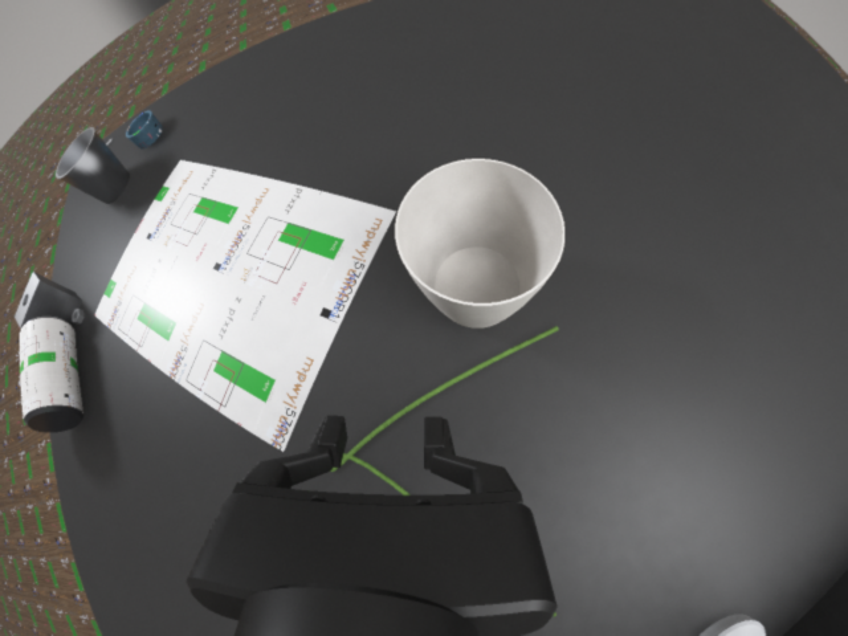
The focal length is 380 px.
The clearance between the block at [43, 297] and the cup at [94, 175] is 5 inches.
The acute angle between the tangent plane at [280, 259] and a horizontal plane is 0 deg.
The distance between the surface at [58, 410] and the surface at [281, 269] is 11 inches.
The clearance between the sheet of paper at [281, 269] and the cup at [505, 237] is 2 inches.
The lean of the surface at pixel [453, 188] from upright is 6 deg.
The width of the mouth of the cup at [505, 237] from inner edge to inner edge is 3 inches.
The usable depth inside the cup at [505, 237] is 3 inches.
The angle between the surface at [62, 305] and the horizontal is 90 deg.
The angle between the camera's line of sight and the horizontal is 72 deg.
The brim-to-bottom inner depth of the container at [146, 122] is 1 inch.
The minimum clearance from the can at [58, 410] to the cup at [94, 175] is 7 inches.
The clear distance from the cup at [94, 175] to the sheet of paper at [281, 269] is 3 inches.
